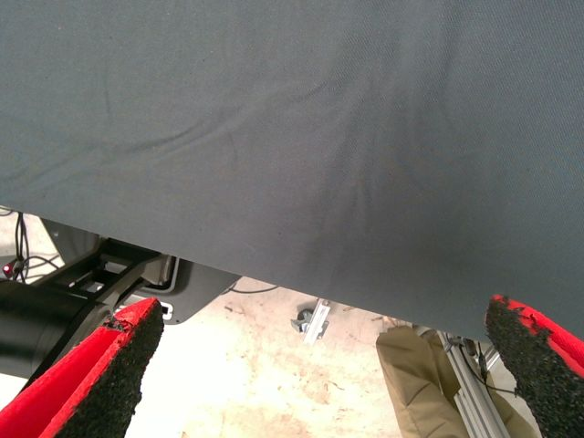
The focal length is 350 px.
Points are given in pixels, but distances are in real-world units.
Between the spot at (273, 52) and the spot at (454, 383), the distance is 1.098 m.
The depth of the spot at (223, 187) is 0.235 m.
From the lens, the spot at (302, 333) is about 1.377 m away.
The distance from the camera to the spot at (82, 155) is 0.228 m.
